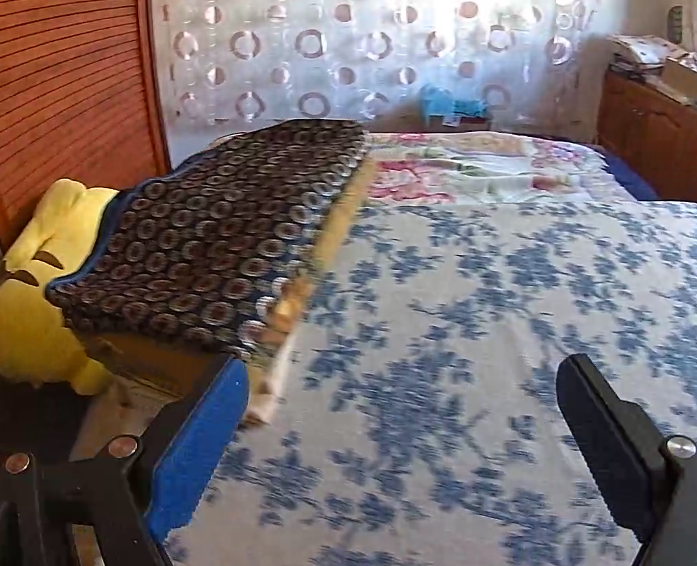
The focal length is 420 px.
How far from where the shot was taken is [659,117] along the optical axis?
1429mm

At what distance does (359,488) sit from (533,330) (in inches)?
6.89

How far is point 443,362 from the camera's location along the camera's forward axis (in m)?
0.280

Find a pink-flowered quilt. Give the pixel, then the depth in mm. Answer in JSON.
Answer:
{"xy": [480, 166], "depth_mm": 1132}

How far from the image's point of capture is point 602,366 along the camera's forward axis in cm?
26.0

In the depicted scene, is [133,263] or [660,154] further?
[660,154]

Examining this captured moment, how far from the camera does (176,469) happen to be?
0.242 feet

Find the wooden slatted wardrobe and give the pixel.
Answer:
[35, 63]

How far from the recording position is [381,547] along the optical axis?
7.23 inches

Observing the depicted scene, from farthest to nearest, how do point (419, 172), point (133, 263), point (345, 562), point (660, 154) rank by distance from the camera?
1. point (660, 154)
2. point (419, 172)
3. point (133, 263)
4. point (345, 562)

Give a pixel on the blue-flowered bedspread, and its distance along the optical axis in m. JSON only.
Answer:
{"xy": [480, 310], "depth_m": 0.318}

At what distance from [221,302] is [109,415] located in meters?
0.128

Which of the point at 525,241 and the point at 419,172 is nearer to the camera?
the point at 525,241

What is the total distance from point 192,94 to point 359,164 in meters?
1.935

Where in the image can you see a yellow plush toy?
(35, 296)

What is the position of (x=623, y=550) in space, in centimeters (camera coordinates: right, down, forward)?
(13.8, 14.8, 15.6)

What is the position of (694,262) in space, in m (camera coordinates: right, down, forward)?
(0.370, -0.014, 0.344)

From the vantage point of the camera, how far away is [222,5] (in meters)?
1.659

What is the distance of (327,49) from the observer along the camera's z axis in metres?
1.795

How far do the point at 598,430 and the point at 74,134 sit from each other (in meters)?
0.983

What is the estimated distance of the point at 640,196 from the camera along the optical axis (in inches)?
40.57
